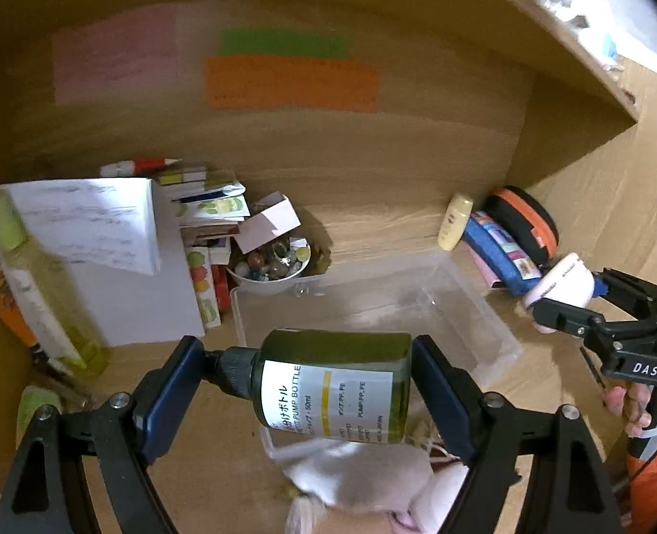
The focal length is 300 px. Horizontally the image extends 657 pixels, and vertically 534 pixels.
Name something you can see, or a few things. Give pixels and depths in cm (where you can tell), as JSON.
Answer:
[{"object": "clear plastic bin", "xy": [405, 300]}, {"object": "green pump bottle", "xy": [337, 382], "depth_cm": 8.6}, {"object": "shelf", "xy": [517, 24]}]

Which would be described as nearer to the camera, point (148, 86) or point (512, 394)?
point (148, 86)

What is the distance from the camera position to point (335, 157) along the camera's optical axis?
35.8 centimetres

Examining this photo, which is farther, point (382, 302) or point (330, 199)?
point (330, 199)

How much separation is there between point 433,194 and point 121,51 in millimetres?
476

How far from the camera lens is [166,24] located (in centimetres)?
18.7

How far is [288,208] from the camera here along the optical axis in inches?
12.22

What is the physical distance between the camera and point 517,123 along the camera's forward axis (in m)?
0.410

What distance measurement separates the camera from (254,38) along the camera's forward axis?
0.231 meters

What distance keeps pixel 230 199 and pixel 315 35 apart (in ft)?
0.664

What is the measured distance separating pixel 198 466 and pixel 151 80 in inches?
14.85

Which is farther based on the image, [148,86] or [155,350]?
[155,350]

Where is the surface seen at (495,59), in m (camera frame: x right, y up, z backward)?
(0.262, 0.309, -0.313)

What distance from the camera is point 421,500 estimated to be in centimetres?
15.9

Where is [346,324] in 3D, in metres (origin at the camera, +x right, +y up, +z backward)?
(0.021, -0.067, -0.340)

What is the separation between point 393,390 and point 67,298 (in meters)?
0.287

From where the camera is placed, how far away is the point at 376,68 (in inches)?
11.50

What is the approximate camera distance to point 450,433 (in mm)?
73
